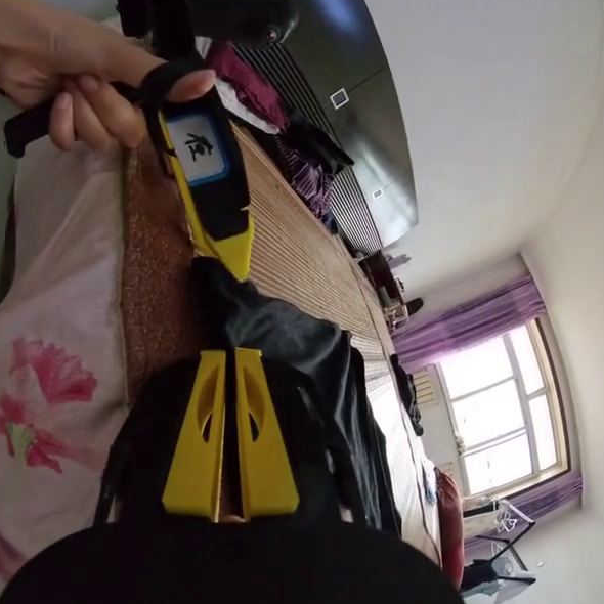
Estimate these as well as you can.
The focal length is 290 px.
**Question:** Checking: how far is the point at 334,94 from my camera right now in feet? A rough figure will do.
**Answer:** About 5ft.

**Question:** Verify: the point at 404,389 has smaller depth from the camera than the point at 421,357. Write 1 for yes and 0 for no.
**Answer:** 1

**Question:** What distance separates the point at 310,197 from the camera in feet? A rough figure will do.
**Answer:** About 5ft.

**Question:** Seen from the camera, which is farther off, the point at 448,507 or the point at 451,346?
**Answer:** The point at 451,346.

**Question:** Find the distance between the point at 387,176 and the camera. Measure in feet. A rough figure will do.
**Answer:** About 8ft.

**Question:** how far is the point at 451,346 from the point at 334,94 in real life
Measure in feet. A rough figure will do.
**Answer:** About 20ft.

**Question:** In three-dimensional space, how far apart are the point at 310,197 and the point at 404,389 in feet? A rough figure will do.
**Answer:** About 5ft.

